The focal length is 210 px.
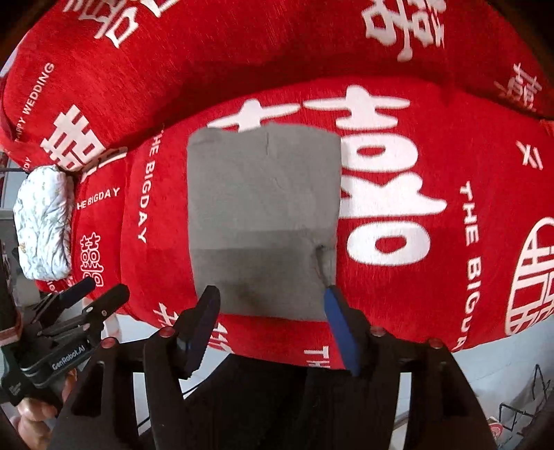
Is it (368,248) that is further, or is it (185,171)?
(185,171)

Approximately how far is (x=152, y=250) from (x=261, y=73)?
41.4 cm

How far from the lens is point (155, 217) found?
41.3 cm

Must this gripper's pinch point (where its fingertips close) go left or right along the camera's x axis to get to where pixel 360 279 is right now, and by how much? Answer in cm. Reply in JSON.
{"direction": "right", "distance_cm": 12.4}

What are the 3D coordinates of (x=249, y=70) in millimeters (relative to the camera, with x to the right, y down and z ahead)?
(-38, -292, 292)

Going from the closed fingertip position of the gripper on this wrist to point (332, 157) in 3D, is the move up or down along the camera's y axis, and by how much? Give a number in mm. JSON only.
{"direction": "up", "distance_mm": 141}

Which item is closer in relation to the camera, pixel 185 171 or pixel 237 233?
pixel 237 233

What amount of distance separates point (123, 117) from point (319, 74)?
0.45 m

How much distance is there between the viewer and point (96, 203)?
535 mm

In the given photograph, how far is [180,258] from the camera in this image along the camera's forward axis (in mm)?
376

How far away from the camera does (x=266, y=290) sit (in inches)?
10.96

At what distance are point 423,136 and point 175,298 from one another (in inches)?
21.53

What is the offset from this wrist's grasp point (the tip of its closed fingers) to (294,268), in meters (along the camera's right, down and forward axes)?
(0.029, 0.005, 0.135)

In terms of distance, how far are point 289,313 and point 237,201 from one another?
168mm

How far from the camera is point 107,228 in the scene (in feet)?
1.68

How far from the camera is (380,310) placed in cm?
26.5

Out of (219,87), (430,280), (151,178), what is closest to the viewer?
(430,280)

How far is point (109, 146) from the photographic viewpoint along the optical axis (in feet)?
1.50

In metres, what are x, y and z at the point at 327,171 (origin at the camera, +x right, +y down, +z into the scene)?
(0.073, -0.083, 0.261)

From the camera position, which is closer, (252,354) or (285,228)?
(285,228)

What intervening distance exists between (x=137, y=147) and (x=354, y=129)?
58.5cm

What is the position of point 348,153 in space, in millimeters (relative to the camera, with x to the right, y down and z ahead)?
(119, -125, 293)

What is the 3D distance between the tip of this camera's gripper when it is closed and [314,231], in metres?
0.14

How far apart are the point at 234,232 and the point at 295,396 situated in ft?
1.05

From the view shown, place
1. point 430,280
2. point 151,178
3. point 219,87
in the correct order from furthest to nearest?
point 151,178 → point 219,87 → point 430,280

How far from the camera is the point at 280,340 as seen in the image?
32.1 cm

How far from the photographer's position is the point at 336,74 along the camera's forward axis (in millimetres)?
294
